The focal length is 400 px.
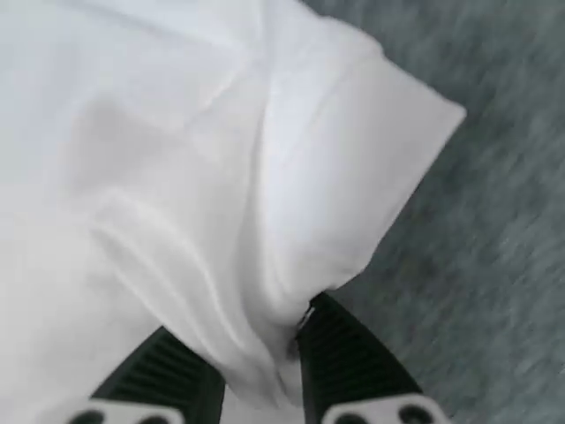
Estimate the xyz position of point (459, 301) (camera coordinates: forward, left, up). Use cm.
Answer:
(17.0, -7.2, -3.8)

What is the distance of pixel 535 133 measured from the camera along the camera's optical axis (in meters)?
0.154

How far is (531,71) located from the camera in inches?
5.71

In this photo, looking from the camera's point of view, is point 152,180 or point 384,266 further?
point 384,266

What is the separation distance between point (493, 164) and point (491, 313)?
6.9cm

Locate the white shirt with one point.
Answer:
(221, 159)

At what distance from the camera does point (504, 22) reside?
136mm

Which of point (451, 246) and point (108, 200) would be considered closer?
point (108, 200)

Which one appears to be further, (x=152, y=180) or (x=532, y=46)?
(x=532, y=46)

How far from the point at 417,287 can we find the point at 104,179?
0.121 metres

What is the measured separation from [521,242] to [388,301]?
0.210ft

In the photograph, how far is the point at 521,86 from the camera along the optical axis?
0.146 metres

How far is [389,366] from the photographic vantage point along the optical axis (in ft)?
0.287

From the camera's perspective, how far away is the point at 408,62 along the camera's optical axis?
12.9cm

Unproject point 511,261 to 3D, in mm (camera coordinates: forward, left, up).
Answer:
(171, -95, -21)

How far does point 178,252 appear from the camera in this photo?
0.121m

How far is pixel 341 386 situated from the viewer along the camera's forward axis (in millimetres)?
83
